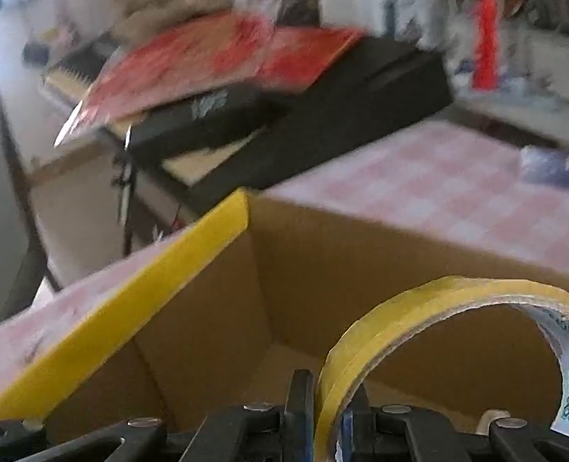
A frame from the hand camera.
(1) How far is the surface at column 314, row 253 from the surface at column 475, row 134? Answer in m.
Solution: 0.368 metres.
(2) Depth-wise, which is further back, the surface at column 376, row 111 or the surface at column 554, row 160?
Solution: The surface at column 376, row 111.
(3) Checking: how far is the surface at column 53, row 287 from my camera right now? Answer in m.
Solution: 1.161 metres.
